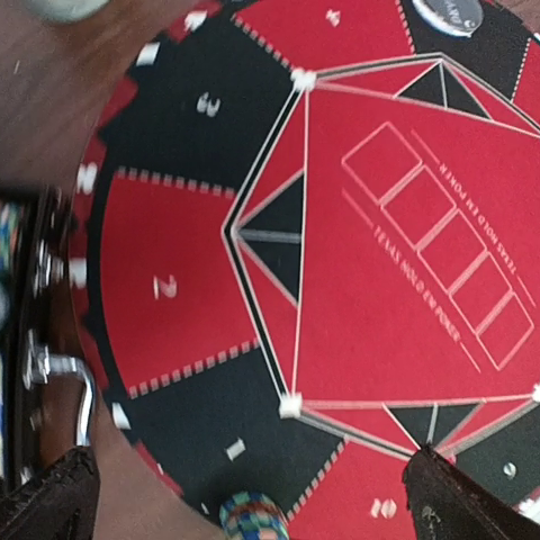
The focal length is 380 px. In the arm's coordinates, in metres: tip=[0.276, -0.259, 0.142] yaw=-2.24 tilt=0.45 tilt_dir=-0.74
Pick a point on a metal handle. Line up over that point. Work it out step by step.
Metal handle: at (43, 365)
Where the gripper would land: (246, 372)
Offset right in the picture ≈ -0.119 m
Offset up in the picture ≈ 0.005 m
Picture right, in the arm's axes = (cos(yaw), sin(yaw)) = (cos(-2.24), sin(-2.24)) = (-0.620, -0.784)
Picture up, in the arm's axes = (-sin(yaw), cos(yaw)) = (0.784, -0.620)
Move = offset right × picture right + offset up × picture up = -0.119 × (-0.620, -0.784) + 0.005 × (0.784, -0.620) = (0.078, 0.090) m
New position = tip + move = (0.276, -0.259) + (0.078, 0.090) = (0.354, -0.169) m
Length of the move = √(0.078² + 0.090²) = 0.119 m
Lined up already (within 0.02 m)? 0.119 ≥ 0.02, so no
